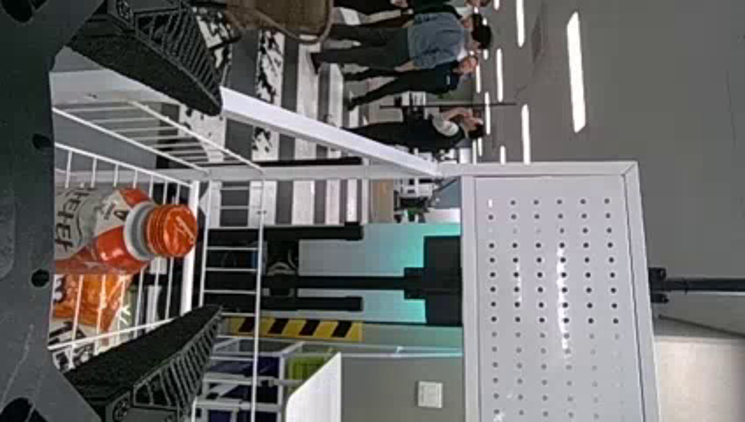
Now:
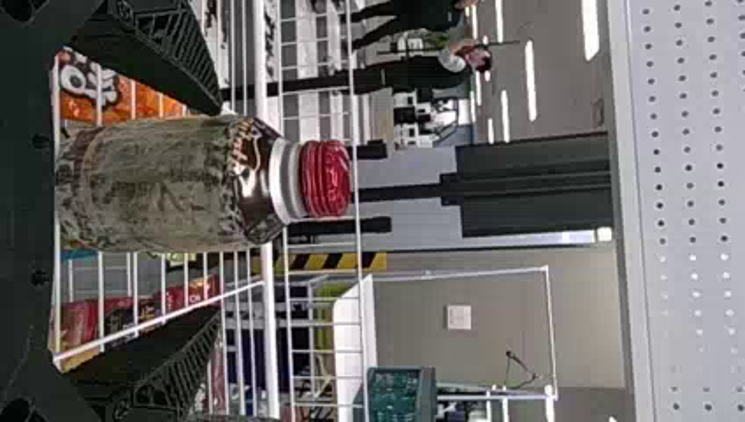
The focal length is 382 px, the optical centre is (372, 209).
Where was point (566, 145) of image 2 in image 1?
hidden
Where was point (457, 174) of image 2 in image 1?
[421, 269]
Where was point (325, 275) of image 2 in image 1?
[301, 342]
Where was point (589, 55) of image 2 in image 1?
[577, 126]
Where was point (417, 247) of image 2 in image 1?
[393, 319]
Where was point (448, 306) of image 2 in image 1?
[420, 383]
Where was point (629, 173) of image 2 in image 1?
[473, 399]
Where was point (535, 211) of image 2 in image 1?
hidden
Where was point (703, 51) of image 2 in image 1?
[534, 302]
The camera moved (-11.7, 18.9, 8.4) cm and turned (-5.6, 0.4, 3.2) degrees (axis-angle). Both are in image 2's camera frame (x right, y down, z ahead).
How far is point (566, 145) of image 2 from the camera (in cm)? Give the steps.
Match in image 1: hidden, so can't triangulate
Depth by eye ≈ 125.2 cm
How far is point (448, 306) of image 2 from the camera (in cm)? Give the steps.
Match in image 1: (420, 383)
Lens distortion: small
With the camera's turn undone = (420, 383) rotated by (5.6, -0.4, -3.2) degrees = (424, 337)
Parallax in y = 337 - 306 = 31 px
Pixels from centre = 337 - 209 = 128 px
Depth = (focal length * move down - pixels from centre * move ahead) / parallax = (382 * 18.9 - 128 * 8.4) / 31 = (7219.8 - 1075.2) / 31 = 6144.6 / 31 = 198.2 cm
